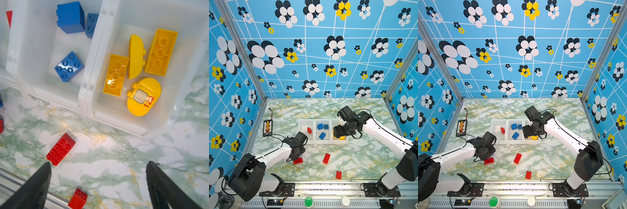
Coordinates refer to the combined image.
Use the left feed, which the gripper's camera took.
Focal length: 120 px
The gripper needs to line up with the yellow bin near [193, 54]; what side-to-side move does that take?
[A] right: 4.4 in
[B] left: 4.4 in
A
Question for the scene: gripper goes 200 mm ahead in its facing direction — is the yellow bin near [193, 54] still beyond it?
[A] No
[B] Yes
A
